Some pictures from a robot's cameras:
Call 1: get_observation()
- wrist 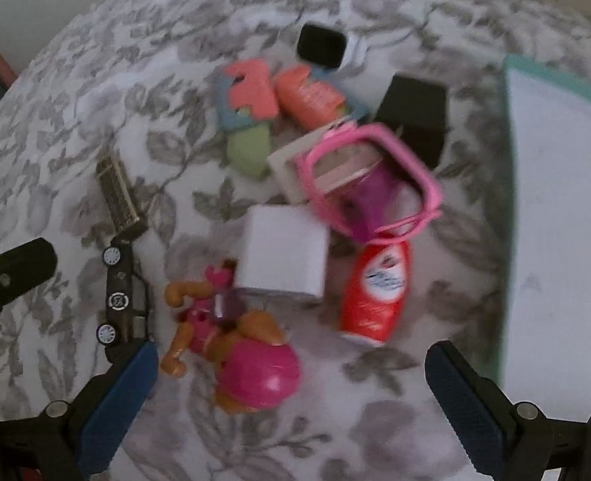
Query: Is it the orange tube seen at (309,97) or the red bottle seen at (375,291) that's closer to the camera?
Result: The red bottle.
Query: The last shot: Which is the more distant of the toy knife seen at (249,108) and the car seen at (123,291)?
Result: The toy knife.
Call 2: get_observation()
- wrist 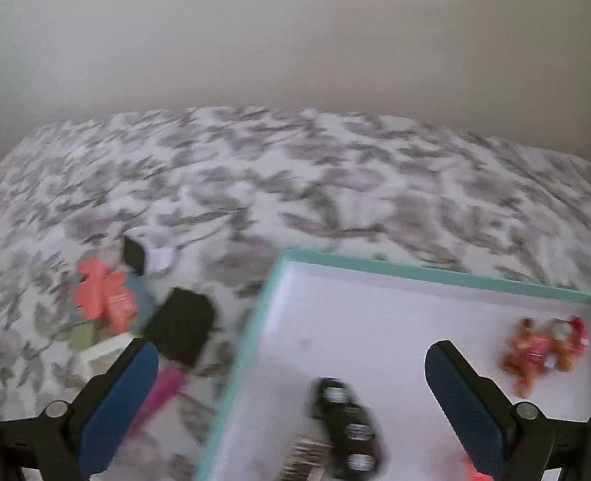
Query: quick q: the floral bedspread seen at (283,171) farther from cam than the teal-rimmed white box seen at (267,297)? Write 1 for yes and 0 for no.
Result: 1
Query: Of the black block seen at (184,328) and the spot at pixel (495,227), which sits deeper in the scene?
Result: The spot at pixel (495,227).
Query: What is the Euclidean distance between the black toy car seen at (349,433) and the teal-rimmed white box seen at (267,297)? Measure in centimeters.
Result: ~11.3 cm.
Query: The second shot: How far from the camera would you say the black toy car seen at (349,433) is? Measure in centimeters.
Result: ~15.7 cm.
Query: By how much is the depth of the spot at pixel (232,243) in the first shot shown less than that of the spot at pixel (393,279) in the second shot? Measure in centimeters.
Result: 6.1 cm.
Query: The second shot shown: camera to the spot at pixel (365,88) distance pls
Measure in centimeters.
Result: ~45.3 cm.
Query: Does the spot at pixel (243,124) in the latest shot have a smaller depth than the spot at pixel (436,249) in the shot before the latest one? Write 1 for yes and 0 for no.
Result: 0
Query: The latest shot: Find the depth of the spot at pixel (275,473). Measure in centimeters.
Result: ~16.9 cm.
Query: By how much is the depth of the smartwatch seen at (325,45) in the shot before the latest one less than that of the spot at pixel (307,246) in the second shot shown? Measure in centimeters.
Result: 9.2 cm.
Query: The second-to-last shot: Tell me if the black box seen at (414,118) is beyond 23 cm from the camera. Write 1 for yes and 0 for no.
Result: 0
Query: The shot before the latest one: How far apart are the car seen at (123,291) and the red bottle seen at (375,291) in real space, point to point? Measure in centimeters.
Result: ~12.8 cm.
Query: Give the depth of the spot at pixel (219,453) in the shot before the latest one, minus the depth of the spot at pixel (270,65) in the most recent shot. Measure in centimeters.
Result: -32.6 cm.
